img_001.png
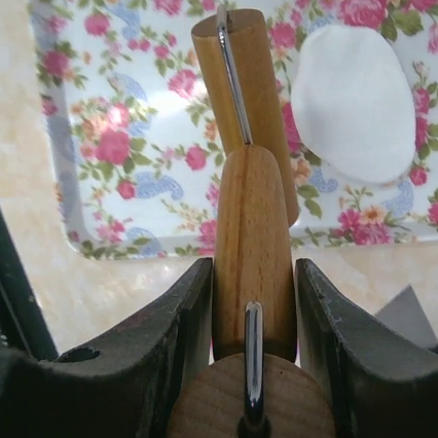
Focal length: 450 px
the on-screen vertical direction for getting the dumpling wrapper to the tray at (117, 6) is up
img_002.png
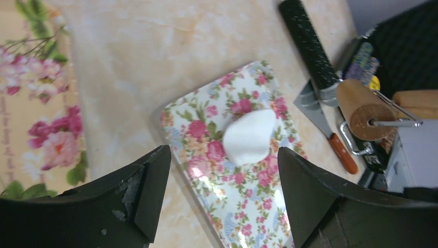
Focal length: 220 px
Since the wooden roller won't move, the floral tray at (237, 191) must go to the right in the image to meet it.
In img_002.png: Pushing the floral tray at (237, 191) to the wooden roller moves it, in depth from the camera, closer
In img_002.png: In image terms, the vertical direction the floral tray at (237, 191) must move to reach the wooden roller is up.
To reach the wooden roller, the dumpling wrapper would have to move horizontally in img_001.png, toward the left.
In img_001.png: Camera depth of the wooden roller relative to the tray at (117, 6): closer.
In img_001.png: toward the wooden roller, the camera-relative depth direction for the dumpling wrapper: closer
